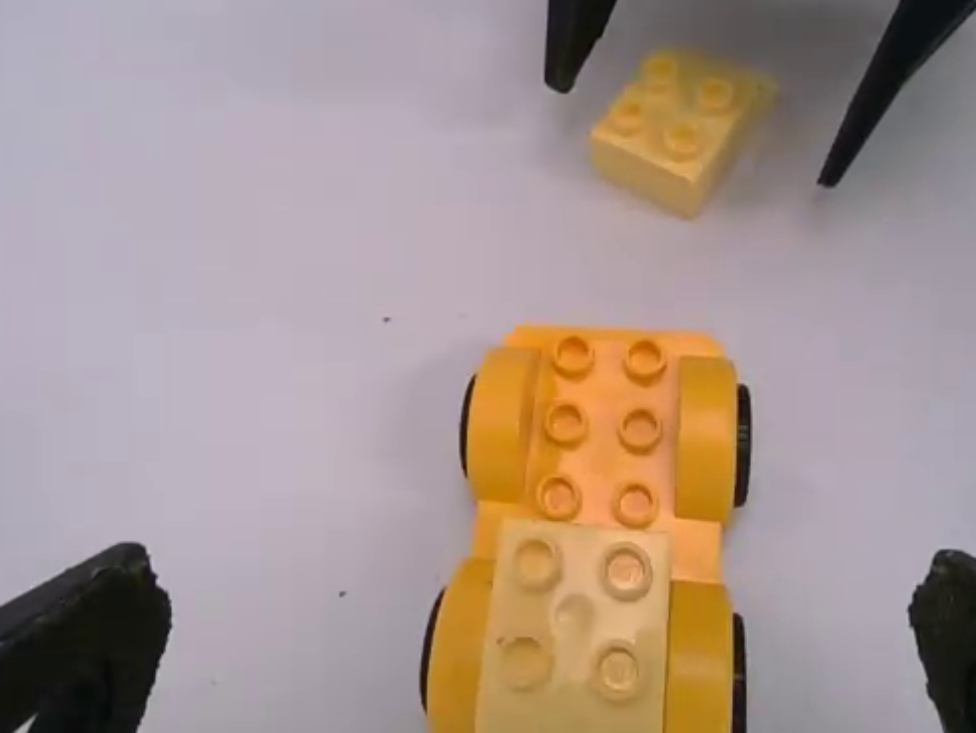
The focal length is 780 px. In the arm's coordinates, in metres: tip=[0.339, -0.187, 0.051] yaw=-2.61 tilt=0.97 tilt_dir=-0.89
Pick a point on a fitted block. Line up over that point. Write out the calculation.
Fitted block: at (577, 710)
Going straight down, the gripper lands at: (594, 631)
Gap right in the image: about -0.003 m
Gap up in the image: about -0.012 m
Image right, in the arm's axes = (cos(yaw), sin(yaw)) = (cos(-2.61), sin(-2.61)) = (-0.862, -0.507)
Image up, in the arm's axes = (-sin(yaw), cos(yaw)) = (0.507, -0.862)
Move = gap right * image right + gap up * image up = -0.003 * (-0.862, -0.507) + (-0.012) * (0.507, -0.862) = (-0.003, 0.012) m
New position = tip + move = (0.339, -0.187) + (-0.003, 0.012) = (0.336, -0.175) m
Distance to move = sqrt((-0.003)^2 + 0.012^2) = 0.012 m
Already lined up (within 0.02 m)? 0.012 < 0.02, so yes
